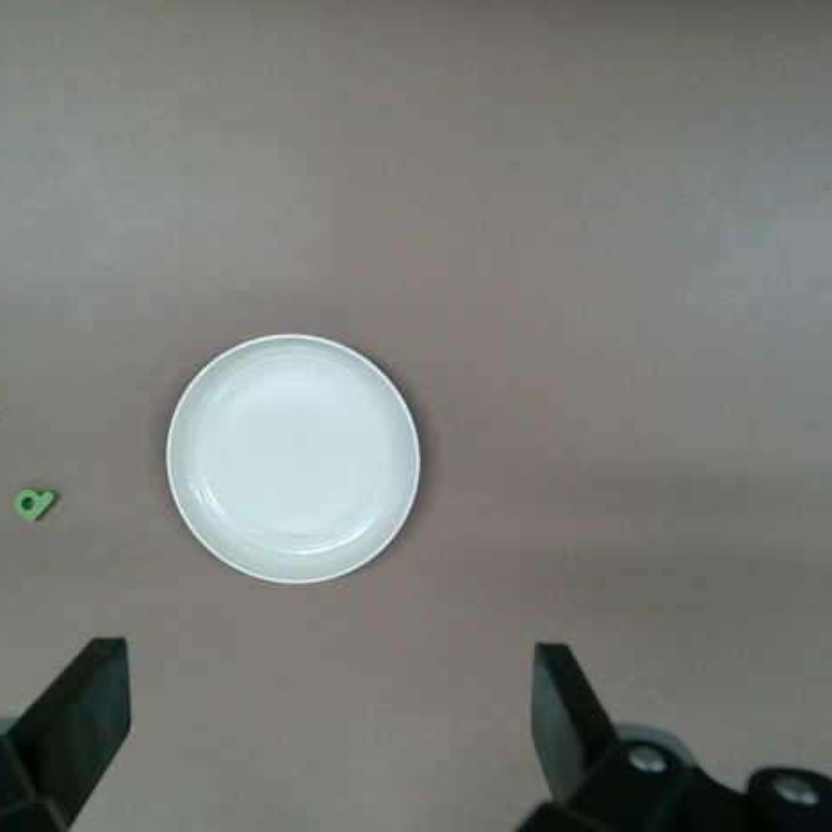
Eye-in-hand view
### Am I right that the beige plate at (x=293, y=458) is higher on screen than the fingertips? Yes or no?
yes

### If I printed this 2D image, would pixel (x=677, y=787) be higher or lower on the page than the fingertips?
lower

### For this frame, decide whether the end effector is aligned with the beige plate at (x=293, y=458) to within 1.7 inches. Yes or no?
no

